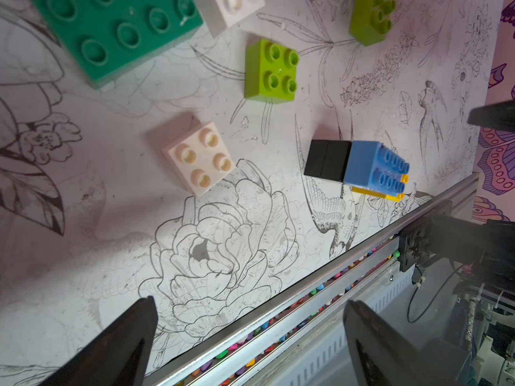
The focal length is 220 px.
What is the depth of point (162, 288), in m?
0.149
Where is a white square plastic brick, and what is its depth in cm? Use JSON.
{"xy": [196, 154], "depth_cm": 12.4}
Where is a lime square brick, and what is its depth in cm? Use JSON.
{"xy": [272, 60], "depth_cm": 13.8}
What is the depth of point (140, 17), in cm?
9.9
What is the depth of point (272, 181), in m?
0.184
